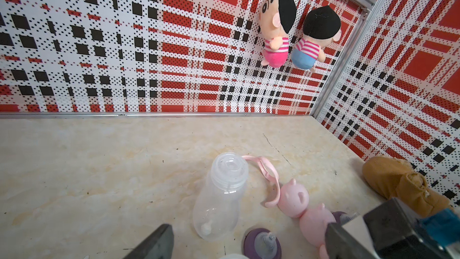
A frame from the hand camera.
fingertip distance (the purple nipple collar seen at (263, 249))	22.3 cm.
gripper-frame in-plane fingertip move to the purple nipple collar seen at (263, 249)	Right by 2.4 cm, then down by 19.3 cm.
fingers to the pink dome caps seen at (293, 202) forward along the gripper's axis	19.9 cm.
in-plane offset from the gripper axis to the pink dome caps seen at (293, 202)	Right by 9.5 cm, then down by 19.3 cm.
